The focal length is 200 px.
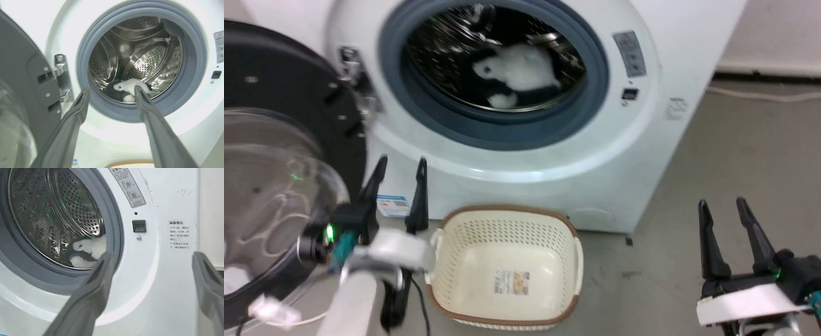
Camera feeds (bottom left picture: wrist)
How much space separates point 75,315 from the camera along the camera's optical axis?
0.250 feet

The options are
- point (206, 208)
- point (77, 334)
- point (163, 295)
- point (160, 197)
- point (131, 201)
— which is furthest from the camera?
point (206, 208)

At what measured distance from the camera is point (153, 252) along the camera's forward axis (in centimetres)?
33.6

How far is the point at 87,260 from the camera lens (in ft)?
1.875

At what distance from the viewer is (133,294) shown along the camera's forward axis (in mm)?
399

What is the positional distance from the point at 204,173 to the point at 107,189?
0.549m

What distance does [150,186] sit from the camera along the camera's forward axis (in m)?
0.269

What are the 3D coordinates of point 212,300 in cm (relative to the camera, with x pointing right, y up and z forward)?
(4.3, -2.1, 7.9)

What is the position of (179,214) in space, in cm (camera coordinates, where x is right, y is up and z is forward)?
(9.7, 5.5, 27.0)

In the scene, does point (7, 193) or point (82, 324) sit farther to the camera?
point (7, 193)

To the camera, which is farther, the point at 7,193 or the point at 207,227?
the point at 207,227

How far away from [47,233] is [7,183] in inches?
7.40

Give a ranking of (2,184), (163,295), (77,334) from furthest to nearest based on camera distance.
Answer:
1. (2,184)
2. (163,295)
3. (77,334)

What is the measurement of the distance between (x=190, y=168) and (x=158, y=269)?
168 millimetres

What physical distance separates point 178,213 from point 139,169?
0.082m

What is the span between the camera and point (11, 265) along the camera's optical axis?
50.8 centimetres

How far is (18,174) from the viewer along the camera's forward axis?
1.661 ft

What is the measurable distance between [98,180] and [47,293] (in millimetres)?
318

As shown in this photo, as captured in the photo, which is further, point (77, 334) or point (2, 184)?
point (2, 184)

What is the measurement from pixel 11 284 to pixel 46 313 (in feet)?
0.375

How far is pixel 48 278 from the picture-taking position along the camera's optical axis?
51.3 centimetres

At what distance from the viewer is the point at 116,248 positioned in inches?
14.23

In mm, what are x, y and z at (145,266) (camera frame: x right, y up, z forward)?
(62, -27, 357)
